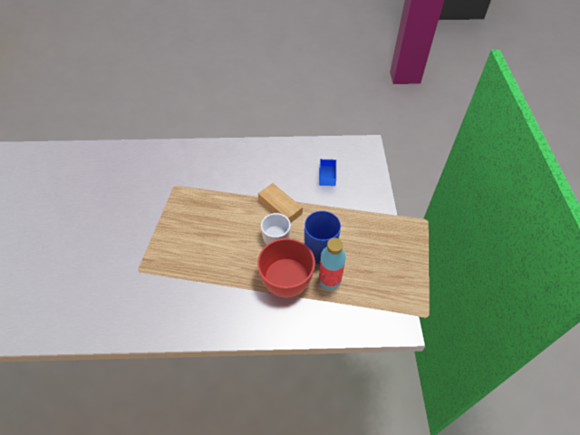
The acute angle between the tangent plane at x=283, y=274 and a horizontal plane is 0 deg.
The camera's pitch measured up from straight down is 36 deg.
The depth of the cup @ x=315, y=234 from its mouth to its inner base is 101 millimeters.
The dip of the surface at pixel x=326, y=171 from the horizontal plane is 0 deg.
